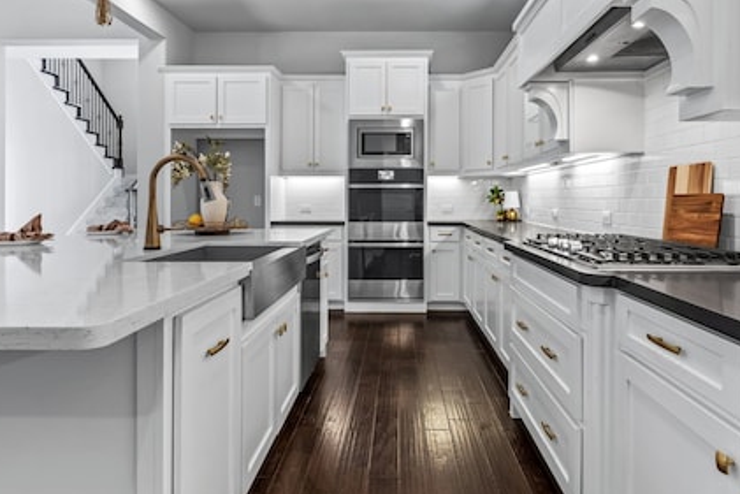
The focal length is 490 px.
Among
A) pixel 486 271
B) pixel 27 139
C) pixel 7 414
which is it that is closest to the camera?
pixel 7 414

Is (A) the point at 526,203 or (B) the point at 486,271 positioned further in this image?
(A) the point at 526,203

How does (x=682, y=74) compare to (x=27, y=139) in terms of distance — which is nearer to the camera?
(x=682, y=74)

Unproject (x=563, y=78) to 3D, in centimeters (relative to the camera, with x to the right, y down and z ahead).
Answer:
(104, -91, 252)

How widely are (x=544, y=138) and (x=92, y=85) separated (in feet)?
25.8

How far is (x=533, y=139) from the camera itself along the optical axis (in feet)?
11.3

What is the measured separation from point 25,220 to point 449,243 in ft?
16.8

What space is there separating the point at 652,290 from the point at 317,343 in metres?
2.52

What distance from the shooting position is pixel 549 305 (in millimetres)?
1999

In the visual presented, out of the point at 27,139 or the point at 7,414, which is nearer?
the point at 7,414

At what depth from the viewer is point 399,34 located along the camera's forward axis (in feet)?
18.3

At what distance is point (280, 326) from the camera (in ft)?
7.99

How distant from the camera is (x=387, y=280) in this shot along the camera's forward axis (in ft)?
16.9

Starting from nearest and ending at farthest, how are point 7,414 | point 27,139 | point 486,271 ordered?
point 7,414
point 486,271
point 27,139

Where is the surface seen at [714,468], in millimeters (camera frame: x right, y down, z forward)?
(756, 479, 1084)

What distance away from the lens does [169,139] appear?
528cm

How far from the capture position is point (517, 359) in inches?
104

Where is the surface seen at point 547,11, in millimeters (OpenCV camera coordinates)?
(854, -1132, 2216)

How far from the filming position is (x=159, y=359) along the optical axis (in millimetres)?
1230

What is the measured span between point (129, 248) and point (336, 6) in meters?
3.67

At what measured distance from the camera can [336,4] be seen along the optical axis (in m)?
4.84

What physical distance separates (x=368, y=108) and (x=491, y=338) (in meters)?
2.67

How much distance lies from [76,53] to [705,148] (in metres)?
6.03
